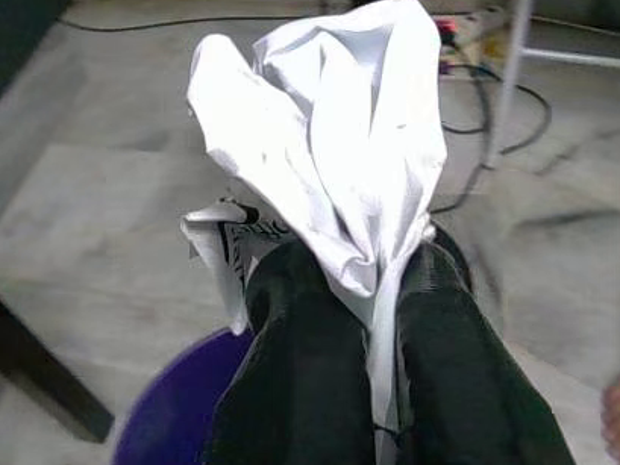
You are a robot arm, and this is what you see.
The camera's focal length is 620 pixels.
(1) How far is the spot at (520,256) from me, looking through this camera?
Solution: roughly 0.902 m
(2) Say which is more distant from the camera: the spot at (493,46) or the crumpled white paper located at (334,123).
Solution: the spot at (493,46)
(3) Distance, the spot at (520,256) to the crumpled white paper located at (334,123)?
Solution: roughly 0.872 m
